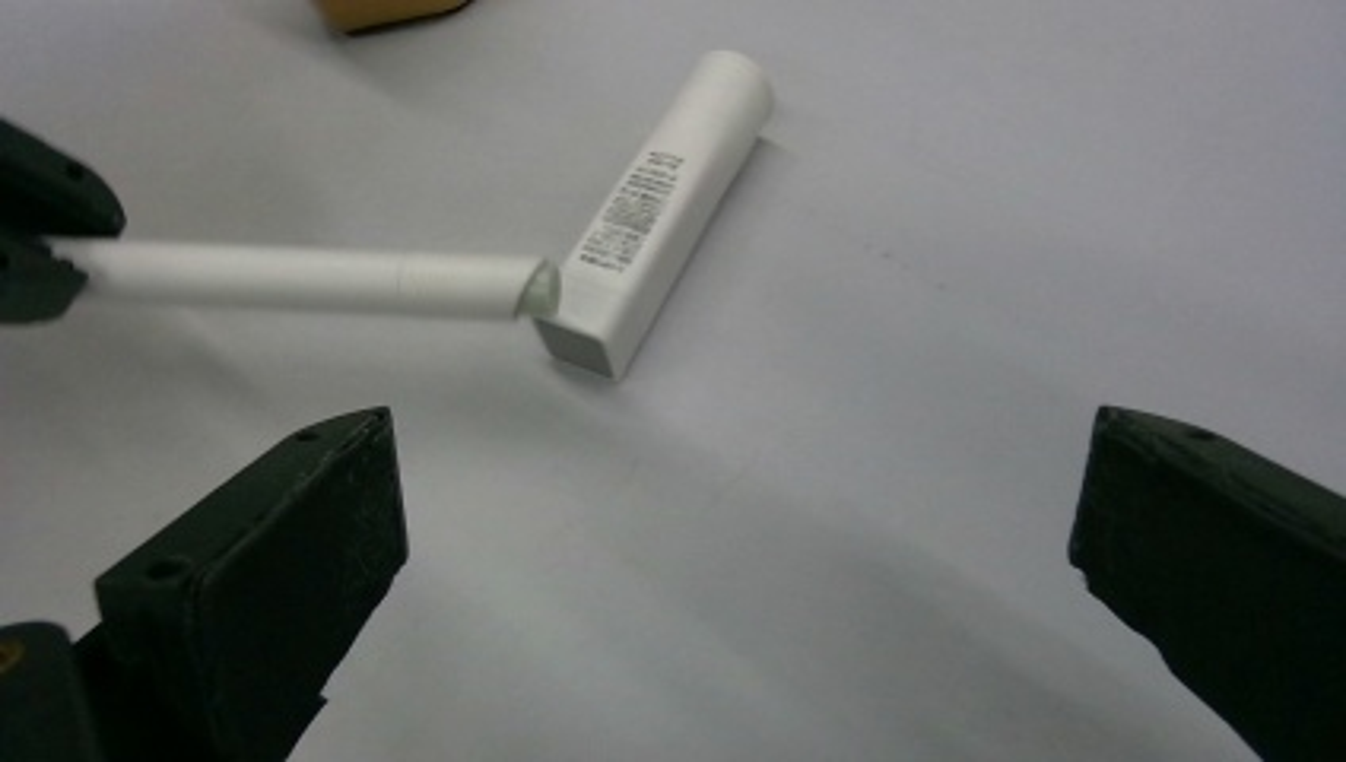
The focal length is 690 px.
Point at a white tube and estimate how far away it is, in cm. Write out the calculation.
Pixel: (496, 287)
Edges: (83, 272), (555, 289)
Size in the image = √((555 − 83)² + (289 − 272)²) = 472 px
Real size ≈ 9.1 cm
Distance = focal length × real size ÷ size in the image = 690 × 9.1 ÷ 472 = 13.3 cm
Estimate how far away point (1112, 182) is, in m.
0.175
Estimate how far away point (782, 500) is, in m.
0.140
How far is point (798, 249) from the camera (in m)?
0.172
